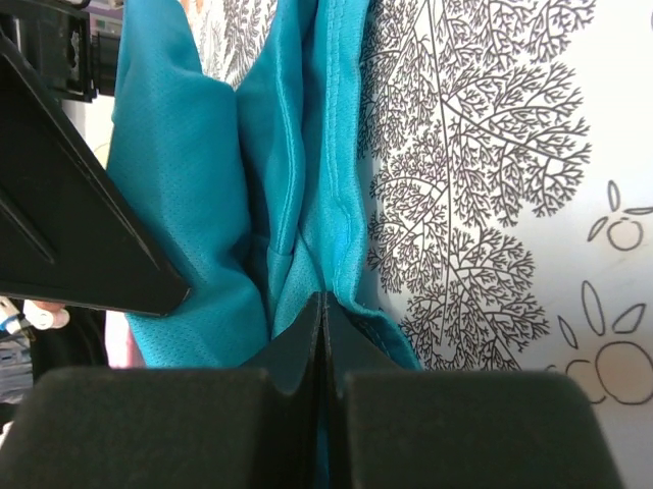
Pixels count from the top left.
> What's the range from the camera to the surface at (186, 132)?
That's 5.1 inches.
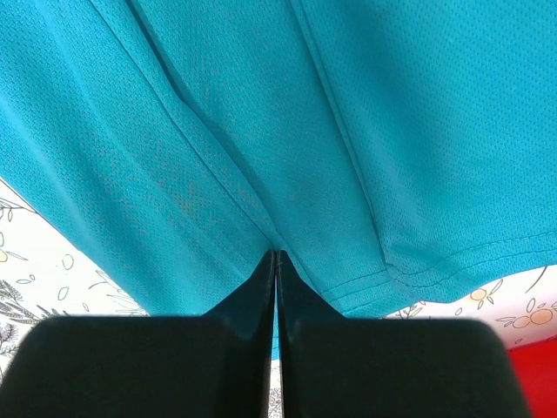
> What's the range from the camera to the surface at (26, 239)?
That's 6.2 inches.
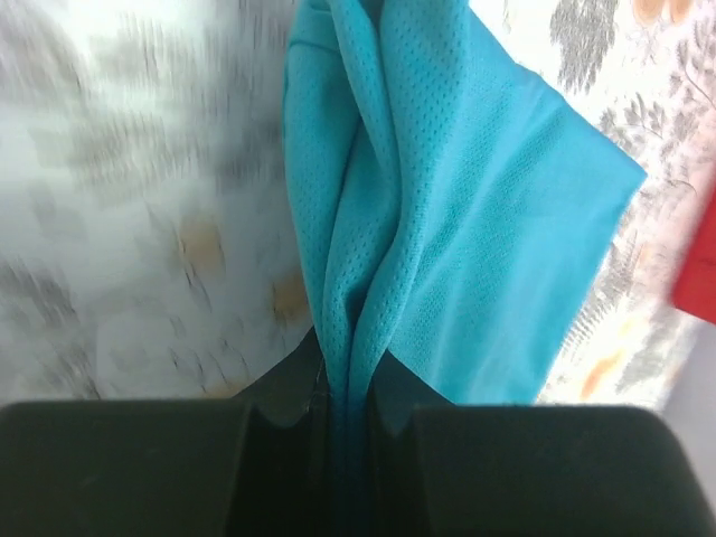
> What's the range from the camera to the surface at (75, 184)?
That's 3.8 inches.
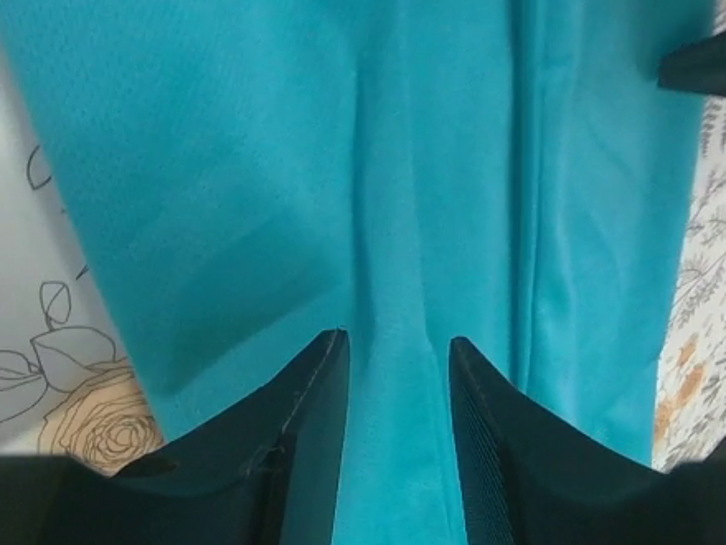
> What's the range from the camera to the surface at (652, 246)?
That's 10.7 inches.
